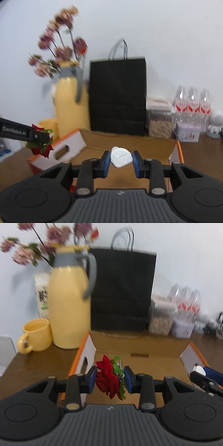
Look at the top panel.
### How far is the purple tin @ (188,134) from where the picture was taken, in millimeters? A rough figure will do.
440 millimetres.

### Looking at this photo, what's the depth of the box @ (129,140), in millimeters? A rough figure will do.
374 millimetres.

### In the actual world, the purple tin @ (188,134) is how far from the box @ (129,140), in millimeters? A rough figure will do.
261 millimetres.

### Find the distance between the spot at (130,127) and the camera. (Unit: millimeters) A rough figure will do.
534 millimetres.

### What distance is the spot at (167,29) from the camera at, in millimeters? A rough figure will do.
489 millimetres.

### depth from camera for the spot at (149,123)
(Unit: millimeters) A rough figure will do.
511 millimetres.

### I'd like the distance from the camera to the spot at (110,122). (Unit: millimeters) A rough figure will do.
565 millimetres.

### The spot at (167,29) to the spot at (149,123), how far, in millimeters? A rough figure will do.
472 millimetres.

